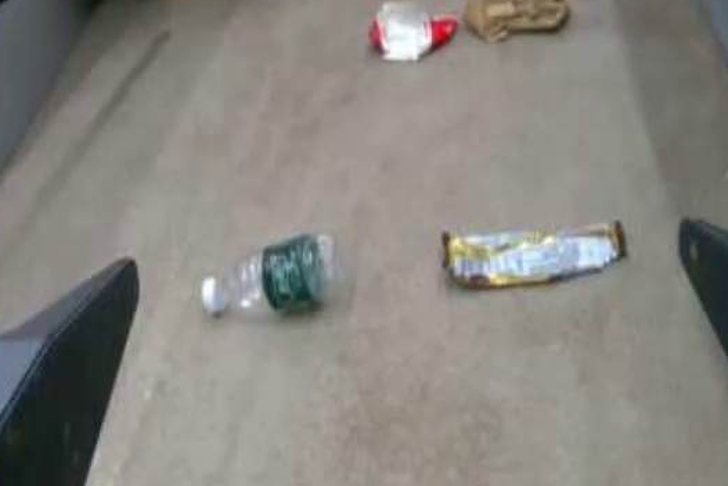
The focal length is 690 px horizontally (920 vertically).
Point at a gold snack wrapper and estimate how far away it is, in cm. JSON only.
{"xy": [516, 256], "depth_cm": 77.8}
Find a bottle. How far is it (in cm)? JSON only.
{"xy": [285, 277], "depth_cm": 77.2}
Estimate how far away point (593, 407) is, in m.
0.627
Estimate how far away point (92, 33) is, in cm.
168.9
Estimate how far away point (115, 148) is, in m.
1.219
